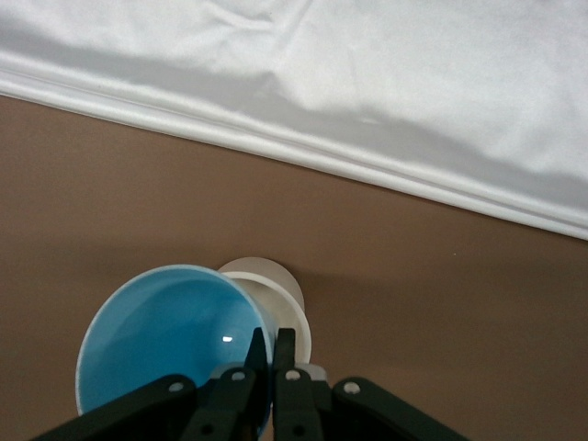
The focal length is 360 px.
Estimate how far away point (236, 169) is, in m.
0.30
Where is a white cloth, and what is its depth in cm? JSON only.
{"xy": [452, 103], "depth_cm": 29.0}
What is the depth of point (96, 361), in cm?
14.9
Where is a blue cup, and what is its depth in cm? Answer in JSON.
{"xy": [180, 319], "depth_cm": 18.7}
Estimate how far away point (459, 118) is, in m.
0.29
